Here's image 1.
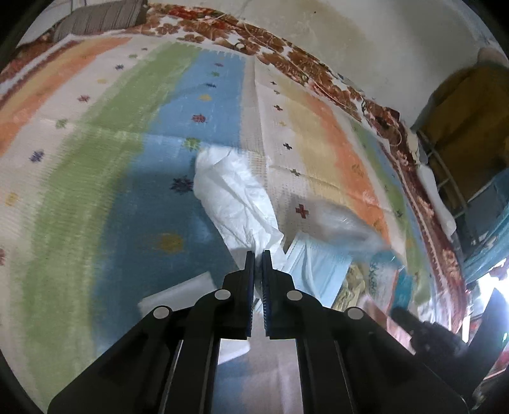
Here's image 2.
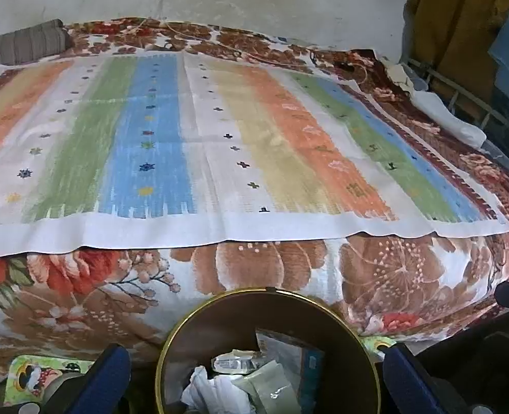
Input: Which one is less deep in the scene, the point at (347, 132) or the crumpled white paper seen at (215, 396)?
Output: The crumpled white paper seen at (215, 396).
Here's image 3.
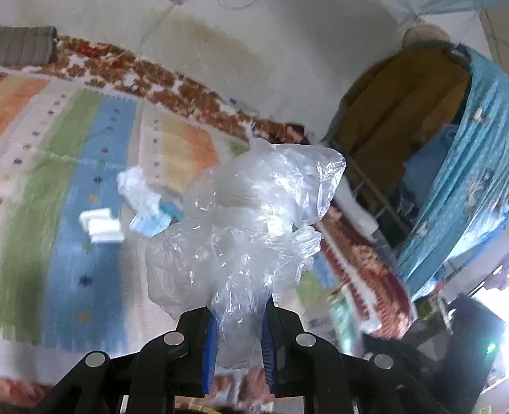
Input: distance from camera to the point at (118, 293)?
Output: Around 321 millimetres.
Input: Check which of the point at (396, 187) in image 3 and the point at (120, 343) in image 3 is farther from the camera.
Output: The point at (396, 187) in image 3.
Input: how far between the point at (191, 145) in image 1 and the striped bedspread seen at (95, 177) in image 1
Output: Around 113 millimetres.
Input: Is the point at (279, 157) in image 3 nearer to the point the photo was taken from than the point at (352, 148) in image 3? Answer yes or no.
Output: Yes.
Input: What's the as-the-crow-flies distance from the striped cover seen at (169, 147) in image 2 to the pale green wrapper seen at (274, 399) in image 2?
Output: Around 407 millimetres.
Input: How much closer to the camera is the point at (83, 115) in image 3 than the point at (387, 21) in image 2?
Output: 730 millimetres.
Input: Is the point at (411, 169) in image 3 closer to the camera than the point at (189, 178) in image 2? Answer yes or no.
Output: No.
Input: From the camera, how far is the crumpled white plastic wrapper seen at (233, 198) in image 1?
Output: Around 156 millimetres.
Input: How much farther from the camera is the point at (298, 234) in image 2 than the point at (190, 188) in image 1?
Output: 205 millimetres.
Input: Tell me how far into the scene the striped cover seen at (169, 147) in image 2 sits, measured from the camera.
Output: Around 484 millimetres.
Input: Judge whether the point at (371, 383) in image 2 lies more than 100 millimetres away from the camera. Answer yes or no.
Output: Yes.
